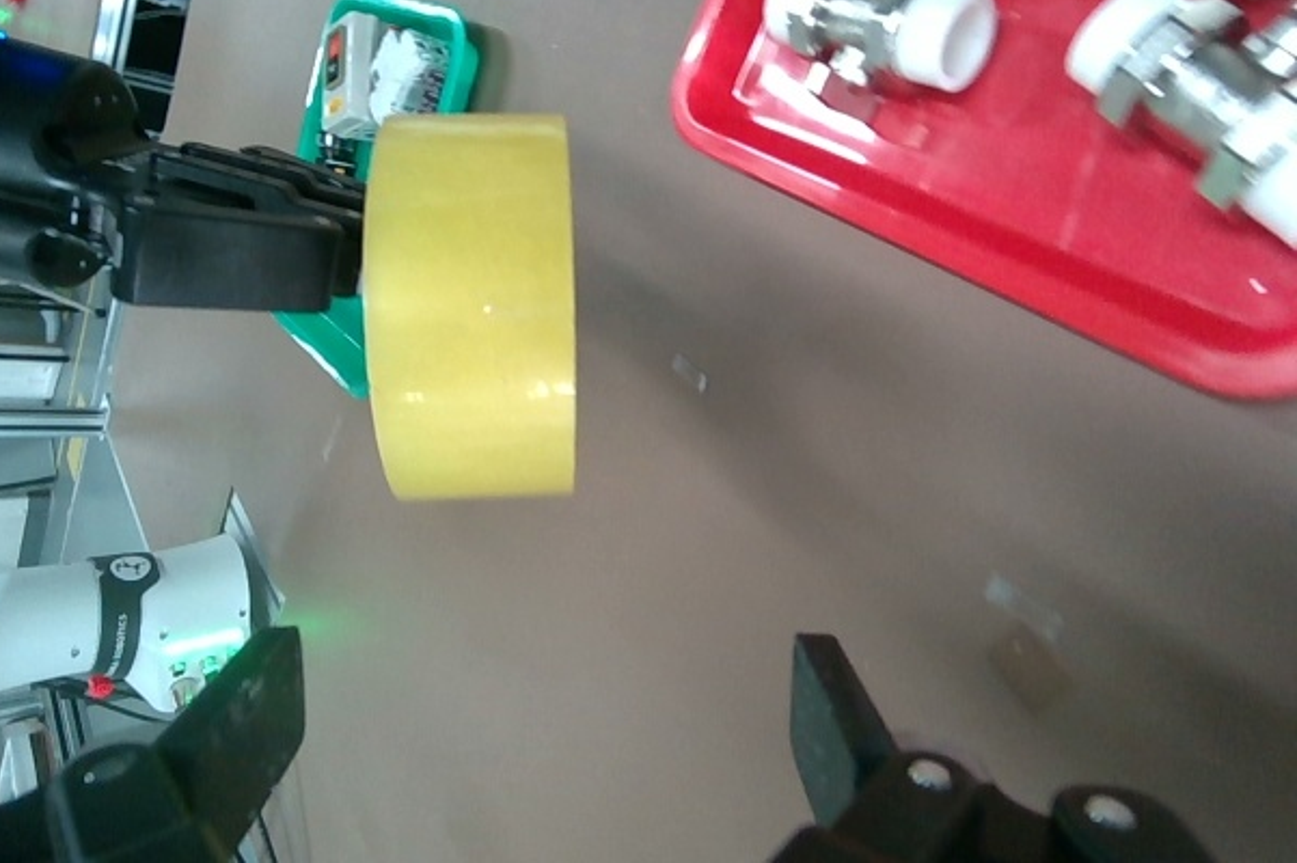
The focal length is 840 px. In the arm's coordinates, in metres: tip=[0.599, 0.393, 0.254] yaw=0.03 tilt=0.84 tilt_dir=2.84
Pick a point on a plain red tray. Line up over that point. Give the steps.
Plain red tray: pixel (1002, 182)
Where the gripper would land: (1040, 540)
Offset right in the picture ≈ -0.002 m
Offset up in the picture ≈ 0.154 m
Picture right, in the arm's axes = (cos(yaw), sin(yaw)) = (cos(0.03), sin(0.03)) = (1.000, 0.030)
Picture up, in the arm's axes = (-sin(yaw), cos(yaw)) = (-0.030, 1.000)
Move = offset right × picture right + offset up × picture up = -0.002 × (1.000, 0.030) + 0.154 × (-0.030, 1.000) = (-0.007, 0.154) m
New position = tip + move = (0.599, 0.393) + (-0.007, 0.154) = (0.592, 0.547) m
Distance to move = √((-0.007)² + 0.154²) = 0.154 m
Lined up already (within 0.02 m)? 0.154 ≥ 0.02, so no
